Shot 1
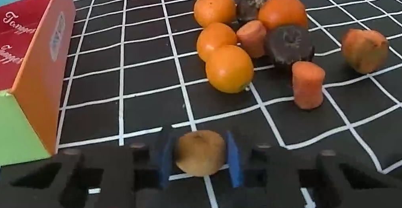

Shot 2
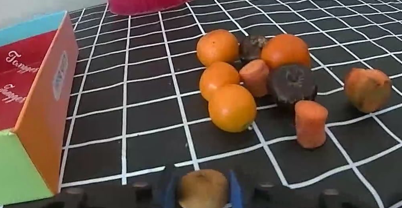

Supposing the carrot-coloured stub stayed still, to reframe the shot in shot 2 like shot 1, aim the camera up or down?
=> down
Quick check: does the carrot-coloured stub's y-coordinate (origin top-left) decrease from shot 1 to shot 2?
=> no
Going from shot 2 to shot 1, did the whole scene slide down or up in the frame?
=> up
